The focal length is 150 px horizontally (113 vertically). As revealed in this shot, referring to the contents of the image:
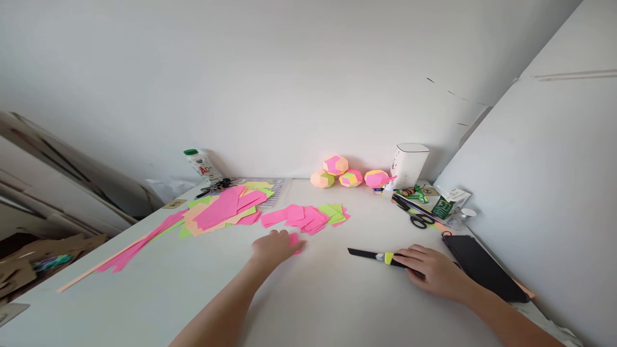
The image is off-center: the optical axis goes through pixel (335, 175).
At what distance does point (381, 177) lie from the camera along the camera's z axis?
1.802 feet

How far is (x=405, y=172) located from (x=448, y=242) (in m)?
0.278

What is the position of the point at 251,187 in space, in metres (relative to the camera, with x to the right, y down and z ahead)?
(-0.352, 0.067, 0.643)

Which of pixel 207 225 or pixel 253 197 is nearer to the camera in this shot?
pixel 207 225

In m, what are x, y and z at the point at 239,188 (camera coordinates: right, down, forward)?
(-0.400, 0.071, 0.642)

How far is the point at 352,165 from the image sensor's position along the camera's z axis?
619 mm

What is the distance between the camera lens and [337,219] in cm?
46.8

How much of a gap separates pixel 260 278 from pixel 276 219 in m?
0.224

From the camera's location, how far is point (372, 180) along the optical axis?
1.858 feet

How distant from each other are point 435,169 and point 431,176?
4.5 cm

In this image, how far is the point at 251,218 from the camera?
49.2 cm

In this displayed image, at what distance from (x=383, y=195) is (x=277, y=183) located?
441 mm

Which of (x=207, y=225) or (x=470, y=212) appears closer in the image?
(x=470, y=212)

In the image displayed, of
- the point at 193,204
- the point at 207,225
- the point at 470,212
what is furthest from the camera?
the point at 193,204

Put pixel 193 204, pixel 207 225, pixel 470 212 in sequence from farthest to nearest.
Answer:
pixel 193 204
pixel 207 225
pixel 470 212

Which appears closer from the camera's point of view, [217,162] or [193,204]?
[193,204]

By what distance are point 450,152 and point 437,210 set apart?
0.281 m

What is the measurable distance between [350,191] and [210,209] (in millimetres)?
498

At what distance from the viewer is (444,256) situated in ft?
0.949

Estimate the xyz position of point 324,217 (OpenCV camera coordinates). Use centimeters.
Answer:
(-3.4, 17.1, 47.0)

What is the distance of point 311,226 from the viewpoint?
1.461 ft

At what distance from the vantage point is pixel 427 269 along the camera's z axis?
0.889 feet

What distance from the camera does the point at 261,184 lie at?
66.6 centimetres
